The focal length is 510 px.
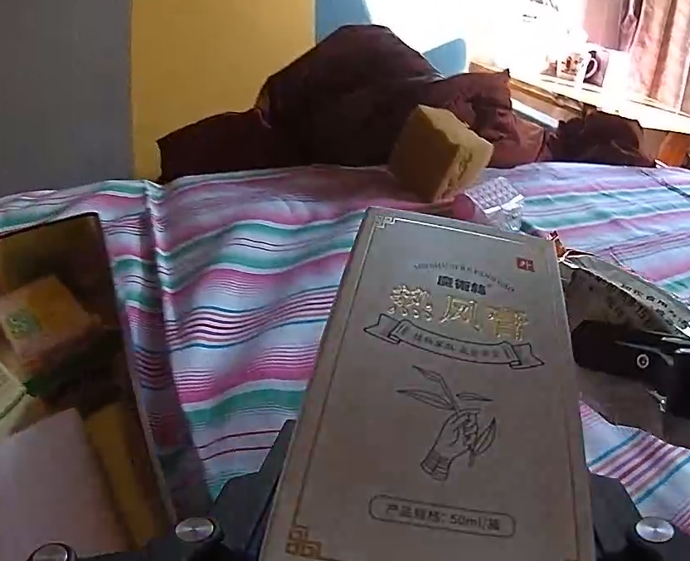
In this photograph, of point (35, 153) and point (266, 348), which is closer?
point (266, 348)

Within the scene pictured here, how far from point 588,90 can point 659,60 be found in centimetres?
55.8

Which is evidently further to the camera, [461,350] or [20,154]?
[20,154]

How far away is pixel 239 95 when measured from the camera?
96.4 centimetres

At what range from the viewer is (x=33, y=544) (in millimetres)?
141

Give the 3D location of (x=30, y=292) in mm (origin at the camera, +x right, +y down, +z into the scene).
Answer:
(-192, 6, 267)

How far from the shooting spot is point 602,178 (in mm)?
606

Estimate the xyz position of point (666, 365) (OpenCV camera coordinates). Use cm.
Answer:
(10.0, 2.7, 13.6)

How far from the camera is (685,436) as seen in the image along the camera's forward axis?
0.149m

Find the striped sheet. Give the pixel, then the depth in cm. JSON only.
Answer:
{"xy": [235, 296], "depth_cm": 31.5}

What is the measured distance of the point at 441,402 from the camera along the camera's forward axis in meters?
0.092

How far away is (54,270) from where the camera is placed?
298 mm

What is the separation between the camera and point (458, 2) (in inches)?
42.50

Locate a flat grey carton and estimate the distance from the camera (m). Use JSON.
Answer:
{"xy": [442, 404], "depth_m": 0.092}

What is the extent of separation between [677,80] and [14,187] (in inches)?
78.02

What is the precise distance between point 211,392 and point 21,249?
0.572 feet

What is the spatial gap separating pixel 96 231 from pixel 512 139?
488 mm

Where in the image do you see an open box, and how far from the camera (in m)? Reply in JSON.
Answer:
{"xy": [94, 296], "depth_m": 0.268}

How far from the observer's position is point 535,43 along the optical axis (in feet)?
4.242
